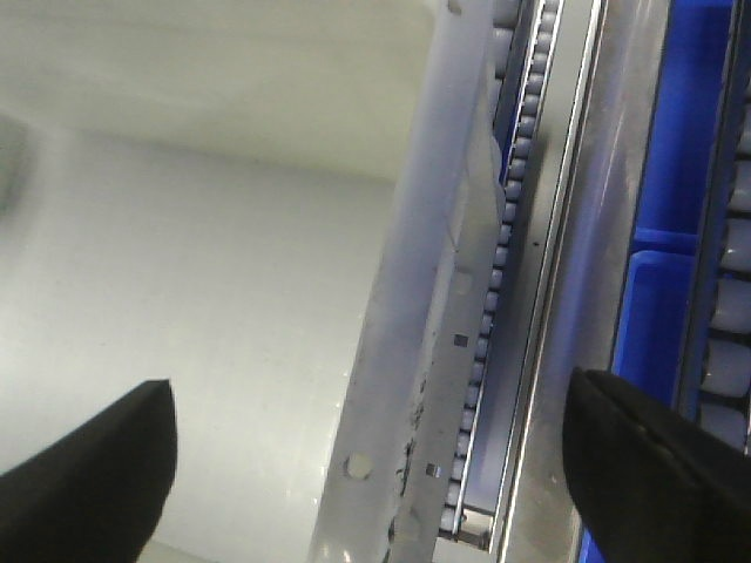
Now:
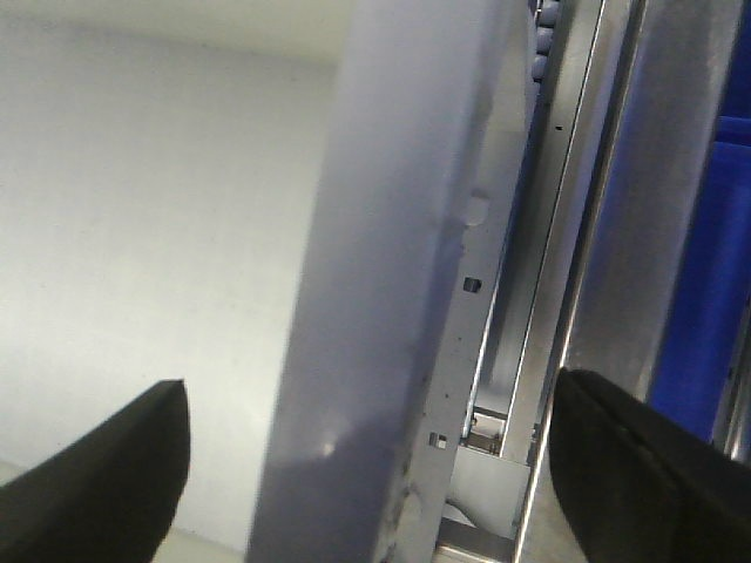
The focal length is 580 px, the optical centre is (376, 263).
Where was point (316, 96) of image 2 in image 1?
[340, 197]
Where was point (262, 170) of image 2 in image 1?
[295, 252]
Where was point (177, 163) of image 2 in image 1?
[227, 246]
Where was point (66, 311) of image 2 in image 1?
[122, 365]
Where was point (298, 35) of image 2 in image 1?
[333, 153]
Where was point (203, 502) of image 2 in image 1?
[228, 533]
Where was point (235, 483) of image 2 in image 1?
[258, 515]
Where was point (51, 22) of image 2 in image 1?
[134, 140]
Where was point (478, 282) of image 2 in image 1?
[465, 338]
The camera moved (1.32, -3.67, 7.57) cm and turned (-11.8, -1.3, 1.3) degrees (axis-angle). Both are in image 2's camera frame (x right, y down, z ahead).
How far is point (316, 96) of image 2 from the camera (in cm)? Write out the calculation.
In image 1: (340, 197)
Lens distortion: small
With the camera's turn undone = (340, 197) rotated by (11.8, 1.3, -1.3) degrees = (349, 72)
Shift in x = 349 - 316 = 33 px
Pixels from centre = 349 - 376 = -27 px
Depth = (focal length * move right - pixels from centre * move ahead) / shift = (580 * 1.32 - (-27) * 7.57) / 33 = (765.6 - (-204.39)) / 33 = 969.99 / 33 = 29.4 cm
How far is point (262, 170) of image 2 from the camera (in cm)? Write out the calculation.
In image 1: (295, 252)
Lens distortion: small
With the camera's turn undone = (295, 252) rotated by (11.8, 1.3, -1.3) degrees = (305, 132)
Shift in x = 305 - 262 = 43 px
Pixels from centre = 305 - 376 = -71 px
Depth = (focal length * move right - pixels from centre * move ahead) / shift = (580 * 1.32 - (-71) * 7.57) / 43 = (765.6 - (-537.47)) / 43 = 1303.07 / 43 = 30.3 cm
